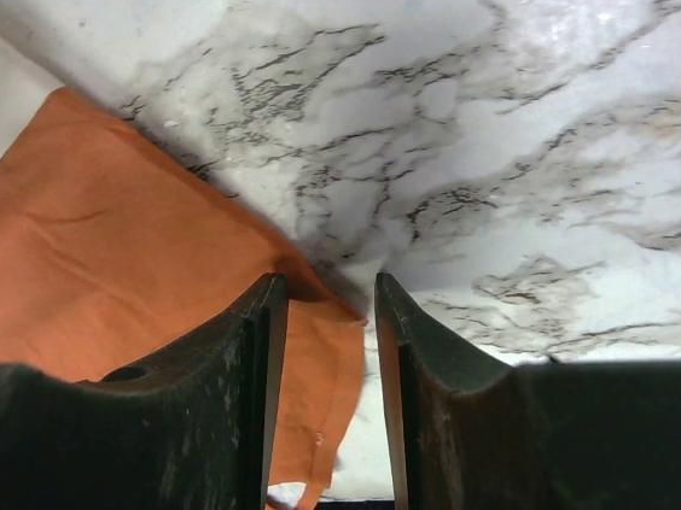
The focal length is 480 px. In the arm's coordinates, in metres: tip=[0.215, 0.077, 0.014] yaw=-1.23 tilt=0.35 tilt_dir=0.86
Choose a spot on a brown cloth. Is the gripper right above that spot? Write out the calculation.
Brown cloth: at (99, 251)
Where the gripper would land: (333, 276)
Offset right in the picture ≈ -0.079 m
Offset up in the picture ≈ 0.005 m
Picture right, in the arm's axes = (cos(yaw), sin(yaw)) = (cos(-1.23), sin(-1.23)) = (0.334, -0.942)
Picture up, in the arm's axes = (-sin(yaw), cos(yaw)) = (0.942, 0.334)
Move = offset right × picture right + offset up × picture up = -0.079 × (0.334, -0.942) + 0.005 × (0.942, 0.334) = (-0.022, 0.076) m
Goal = tip + move = (0.215, 0.077) + (-0.022, 0.076) = (0.193, 0.153) m
Length of the move = √((-0.022)² + 0.076²) = 0.079 m
Lined up (within 0.02 m)? 0.079 ≥ 0.02, so no
